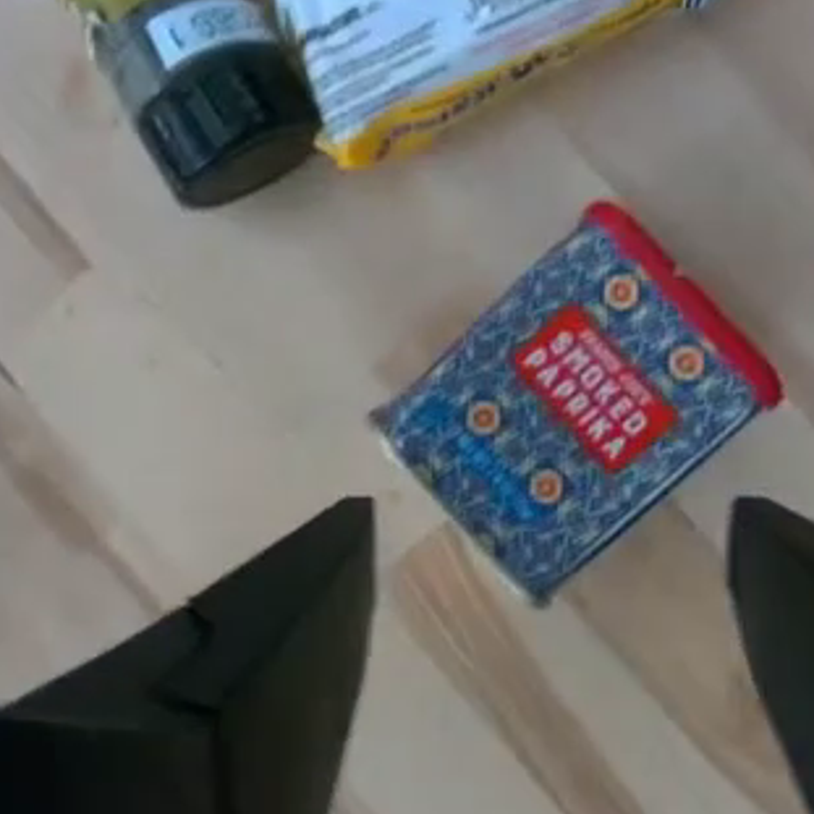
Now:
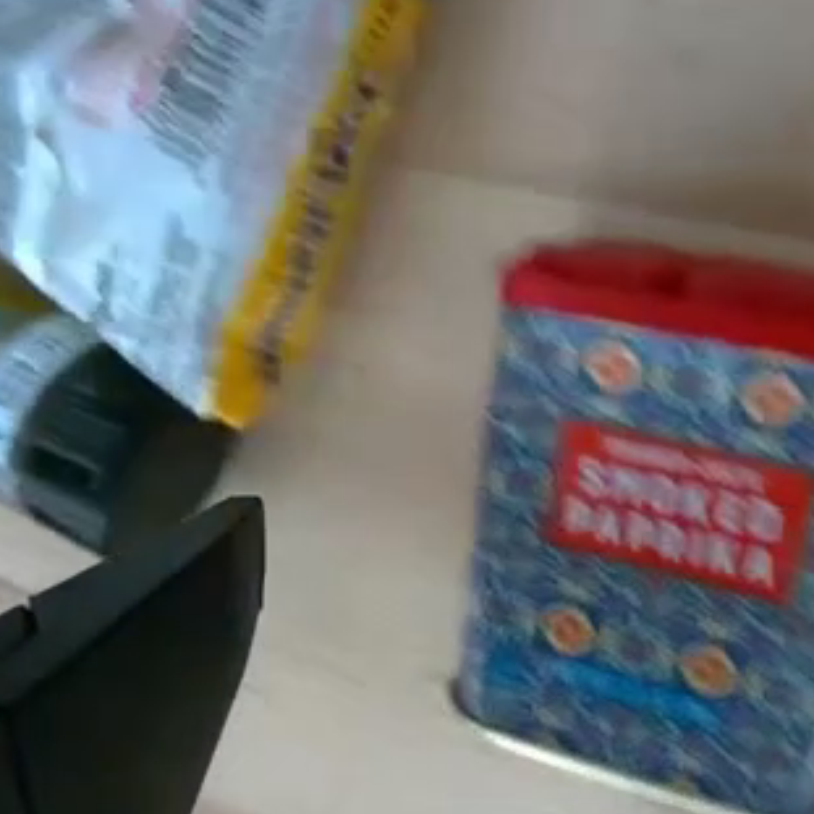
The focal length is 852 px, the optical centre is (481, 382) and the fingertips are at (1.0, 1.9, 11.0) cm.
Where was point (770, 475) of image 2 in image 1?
[655, 402]
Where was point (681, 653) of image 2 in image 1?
[538, 468]
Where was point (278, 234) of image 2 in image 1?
[474, 81]
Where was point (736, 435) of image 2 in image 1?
[653, 369]
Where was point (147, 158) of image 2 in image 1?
out of view
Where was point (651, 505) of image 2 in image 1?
[580, 377]
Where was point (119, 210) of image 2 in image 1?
out of view
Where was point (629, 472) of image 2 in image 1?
[584, 354]
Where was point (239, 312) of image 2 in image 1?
[414, 105]
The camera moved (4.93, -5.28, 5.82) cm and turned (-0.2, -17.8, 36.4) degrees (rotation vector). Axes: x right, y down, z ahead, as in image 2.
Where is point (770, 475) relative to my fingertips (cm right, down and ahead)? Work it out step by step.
Same point in image 1: (655, 402)
Lens distortion: small
With the camera's turn undone = (655, 402) rotated by (0.2, 17.8, -36.4) degrees = (913, 193)
Parallax in y = 193 − 475 = -282 px
Pixels from centre = 193 − 382 = -189 px
Depth = (focal length × move down − pixels from centre × move ahead) / parallax = (852 × (-5.28) − (-189) × 5.82) / (-282) = (-4498.56 − (-1099.98)) / (-282) = -3398.58 / (-282) = 12.1 cm
Right of the camera = (x − centre x) × depth / focal length = (770 − 481) × 12.1 / 852 = 4.1 cm
Down from the camera = (y − centre y) × depth / focal length = (475 − 382) × 12.1 / 852 = 1.3 cm
From the fingertips = (right, down, depth) − fingertips = (4.1, 1.3, 12.1) − (1.0, 1.9, 11.0) = (3.1, -0.6, 1.1) cm
Would closing now pinch that exact spot? maybe
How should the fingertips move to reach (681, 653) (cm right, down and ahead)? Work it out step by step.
Same point in image 1: (538, 468)
Lens distortion: small
With the camera's turn undone = (538, 468) rotated by (0.2, 17.8, -36.4) degrees = (844, 331)
Parallax in y = 331 − 653 = -322 px
Pixels from centre = 331 − 382 = -51 px
Depth = (focal length × move down − pixels from centre × move ahead) / parallax = (852 × (-5.28) − (-51) × 5.82) / (-322) = (-4498.56 − (-296.82)) / (-322) = -4201.74 / (-322) = 13.0 cm
Right of the camera = (x − centre x) × depth / focal length = (681 − 481) × 13.0 / 852 = 3.1 cm
Down from the camera = (y − centre y) × depth / focal length = (653 − 382) × 13.0 / 852 = 4.1 cm
From the fingertips = (right, down, depth) − fingertips = (3.1, 4.1, 13.0) − (1.0, 1.9, 11.0) = (2.1, 2.2, 2.0) cm
Would closing now pinch that exact spot? no
